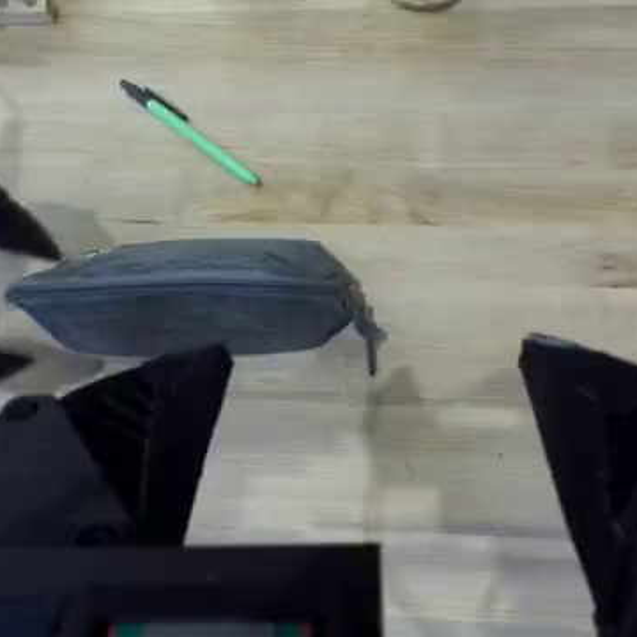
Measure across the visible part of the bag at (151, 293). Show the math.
Physical span ~ 23.7 cm
Edge pixels: (15, 284), (370, 309)
Span in pixels = sqrt((370 - 15)**2 + (309 - 284)**2) = 356 px
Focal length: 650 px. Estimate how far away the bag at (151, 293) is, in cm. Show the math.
Depth = focal length * physical span / span in pixels = 650 * 23.7 / 356 = 43.3 cm
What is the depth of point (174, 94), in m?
0.531
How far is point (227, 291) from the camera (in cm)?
40.3
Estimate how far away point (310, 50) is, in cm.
52.7
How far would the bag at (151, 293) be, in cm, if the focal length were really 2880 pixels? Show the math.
Depth = focal length * physical span / span in pixels = 2880 * 23.7 / 356 = 191.7 cm
